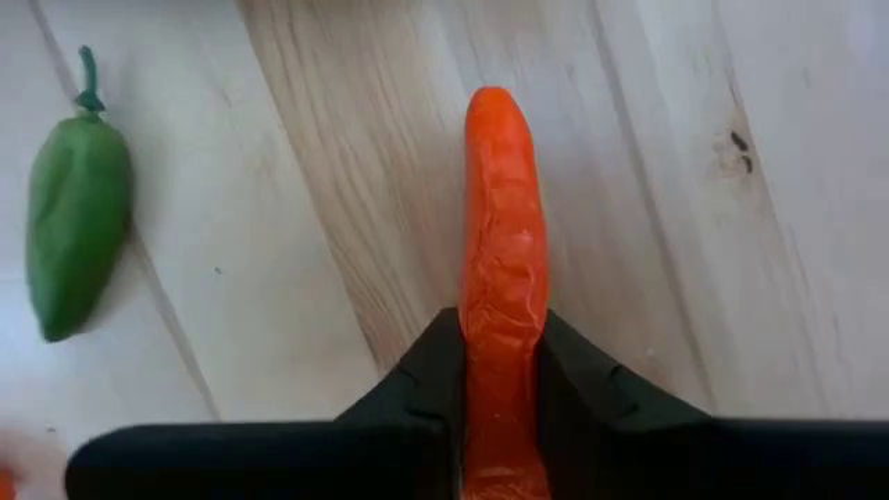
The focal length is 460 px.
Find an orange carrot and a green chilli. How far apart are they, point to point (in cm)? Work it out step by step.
Orange carrot: at (502, 221), depth ≈ 8.7 cm
Green chilli: at (77, 228), depth ≈ 10.2 cm
Gap in the image plane ≈ 9.5 cm
Depth gap = 10.2 - 8.7 = 1.5 cm
Distance = √(gap in the image plane² + depth gap²) = √(9.5² + 1.5²) = 9.6 cm
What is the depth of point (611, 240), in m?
0.110
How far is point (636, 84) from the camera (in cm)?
10.6
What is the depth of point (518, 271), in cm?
8.6
